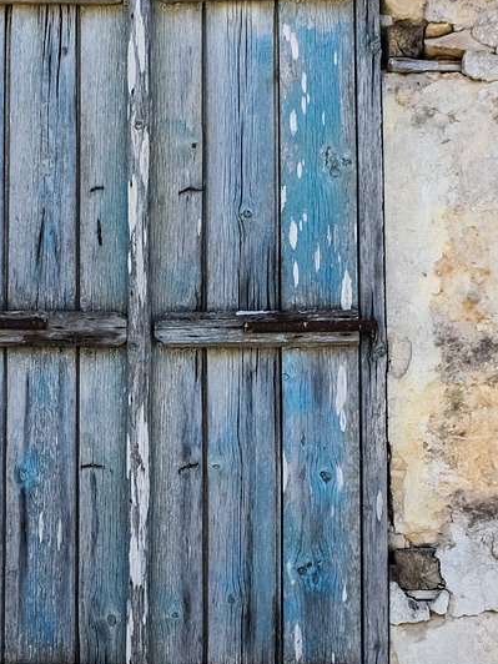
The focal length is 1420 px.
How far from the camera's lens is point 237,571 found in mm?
3071

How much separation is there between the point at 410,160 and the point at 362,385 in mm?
499

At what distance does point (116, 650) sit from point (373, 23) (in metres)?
1.48

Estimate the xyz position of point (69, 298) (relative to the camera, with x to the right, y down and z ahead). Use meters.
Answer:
(-0.40, -0.07, 3.12)

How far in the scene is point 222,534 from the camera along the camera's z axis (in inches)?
121

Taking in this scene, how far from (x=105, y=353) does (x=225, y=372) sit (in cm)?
27

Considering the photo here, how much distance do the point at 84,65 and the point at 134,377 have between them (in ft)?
2.34

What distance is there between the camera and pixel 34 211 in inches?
123

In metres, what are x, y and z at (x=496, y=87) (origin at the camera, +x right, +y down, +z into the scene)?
(0.53, -0.53, 3.16)

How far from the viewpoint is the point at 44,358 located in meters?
3.11

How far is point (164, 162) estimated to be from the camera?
10.4 feet

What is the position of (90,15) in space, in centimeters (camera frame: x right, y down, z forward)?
(-36, -71, 318)

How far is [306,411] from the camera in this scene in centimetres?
311

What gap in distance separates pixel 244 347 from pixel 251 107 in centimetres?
53

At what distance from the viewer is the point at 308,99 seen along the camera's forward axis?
10.4 ft

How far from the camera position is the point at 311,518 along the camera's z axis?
121 inches

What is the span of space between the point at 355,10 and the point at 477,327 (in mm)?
751

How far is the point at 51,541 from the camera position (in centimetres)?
306
